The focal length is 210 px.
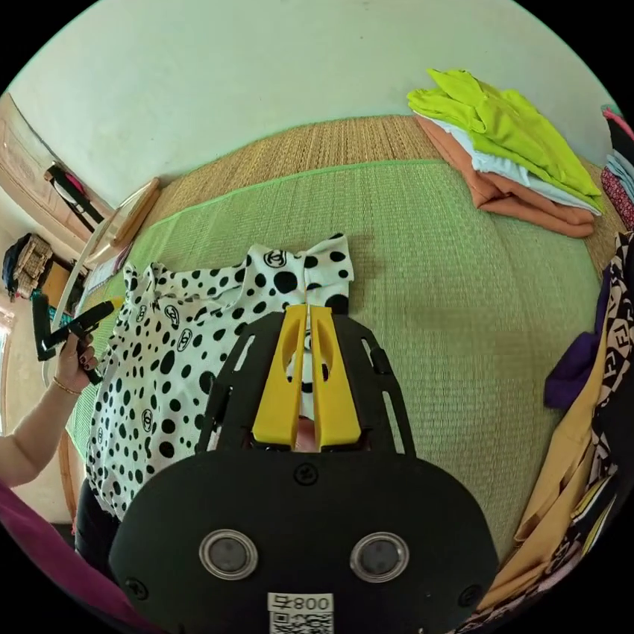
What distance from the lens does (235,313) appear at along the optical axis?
22.7cm

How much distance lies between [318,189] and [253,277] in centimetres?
18.0

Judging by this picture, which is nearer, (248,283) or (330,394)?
(330,394)

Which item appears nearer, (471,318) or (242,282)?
(471,318)

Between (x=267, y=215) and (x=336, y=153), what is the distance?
0.190 m

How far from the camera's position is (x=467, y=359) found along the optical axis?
15.7cm

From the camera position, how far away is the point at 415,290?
0.196 m

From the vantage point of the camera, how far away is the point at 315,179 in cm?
30.3

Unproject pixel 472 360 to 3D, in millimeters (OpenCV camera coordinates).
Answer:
(140, 39, 155)

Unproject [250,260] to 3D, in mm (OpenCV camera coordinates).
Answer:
(-81, -69, 241)

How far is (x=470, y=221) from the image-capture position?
203 mm

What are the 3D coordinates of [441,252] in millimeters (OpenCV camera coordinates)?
(139, -70, 202)

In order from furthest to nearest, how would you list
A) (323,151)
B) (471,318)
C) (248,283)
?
(323,151), (248,283), (471,318)

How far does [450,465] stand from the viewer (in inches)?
5.00

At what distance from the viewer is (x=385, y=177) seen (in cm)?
26.6

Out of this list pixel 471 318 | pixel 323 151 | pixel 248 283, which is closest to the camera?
pixel 471 318

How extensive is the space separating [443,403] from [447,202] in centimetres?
24.4

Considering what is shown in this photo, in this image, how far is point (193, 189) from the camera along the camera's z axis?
1.437 ft

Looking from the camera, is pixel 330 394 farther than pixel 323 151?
No

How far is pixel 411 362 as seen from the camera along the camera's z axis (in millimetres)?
172

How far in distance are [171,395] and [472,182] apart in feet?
1.520

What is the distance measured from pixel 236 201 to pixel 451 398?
0.439 metres

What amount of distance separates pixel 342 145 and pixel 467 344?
40.6 centimetres
